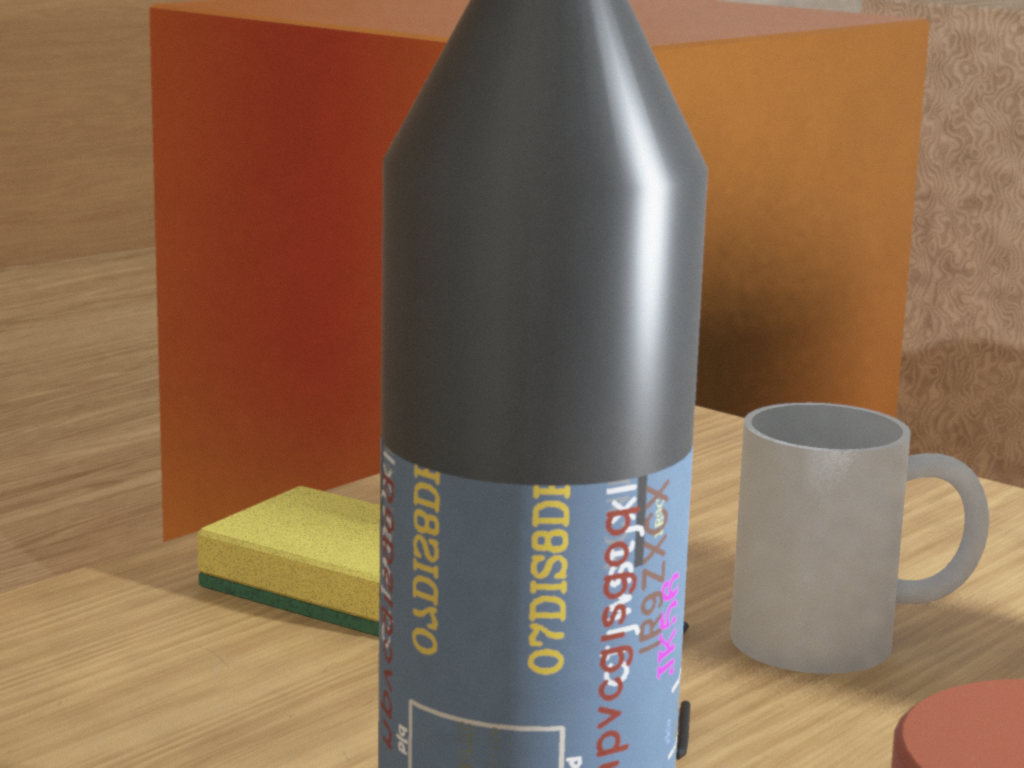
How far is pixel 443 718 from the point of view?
20.42 inches

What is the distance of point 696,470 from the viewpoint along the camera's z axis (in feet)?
3.279

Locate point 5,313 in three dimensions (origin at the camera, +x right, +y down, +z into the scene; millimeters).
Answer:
(-1009, -140, 3775)

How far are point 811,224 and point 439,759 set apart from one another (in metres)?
1.517

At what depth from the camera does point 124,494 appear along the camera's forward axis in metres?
2.760

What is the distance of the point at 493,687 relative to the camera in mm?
510

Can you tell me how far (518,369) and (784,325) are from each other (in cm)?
152.0

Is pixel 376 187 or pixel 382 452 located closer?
pixel 382 452

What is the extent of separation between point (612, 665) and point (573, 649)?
0.013 metres

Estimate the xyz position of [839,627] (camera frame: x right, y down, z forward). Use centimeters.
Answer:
(13.0, 9.7, 75.1)

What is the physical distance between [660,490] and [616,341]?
47mm

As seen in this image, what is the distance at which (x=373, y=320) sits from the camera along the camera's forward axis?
187.3cm

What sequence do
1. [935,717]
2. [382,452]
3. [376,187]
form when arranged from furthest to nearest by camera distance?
[376,187]
[382,452]
[935,717]

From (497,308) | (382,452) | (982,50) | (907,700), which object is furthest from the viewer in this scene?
(982,50)

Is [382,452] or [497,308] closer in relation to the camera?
[497,308]

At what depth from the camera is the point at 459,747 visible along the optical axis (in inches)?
20.40

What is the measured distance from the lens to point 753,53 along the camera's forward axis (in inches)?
72.19

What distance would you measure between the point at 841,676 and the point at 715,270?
1130 millimetres

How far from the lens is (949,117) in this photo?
2750 mm

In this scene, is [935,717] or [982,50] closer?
[935,717]

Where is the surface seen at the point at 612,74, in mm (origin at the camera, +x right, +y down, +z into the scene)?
(26, -79, 483)

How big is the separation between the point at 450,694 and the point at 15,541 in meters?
2.157

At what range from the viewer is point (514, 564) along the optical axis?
0.499 m
